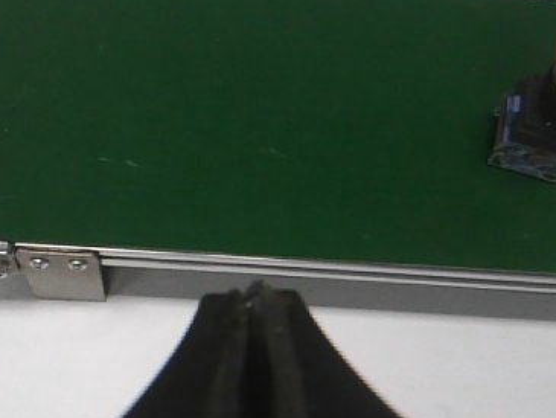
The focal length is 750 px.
> the depth at pixel <509, 388> (meters)?
About 0.377 m.
> the depth at pixel <51, 78> (meters)?
About 0.328 m.
> the depth at pixel <363, 8> (meters)?
About 0.367 m.
> the depth at pixel <139, 136> (meters)?
About 0.323 m.
> the depth at pixel <89, 31> (meters)?
About 0.340 m.
> the depth at pixel <55, 249> (meters)?
About 0.299 m.
> How far from the camera would you say pixel <323, 325> is (meters)?
About 0.376 m.
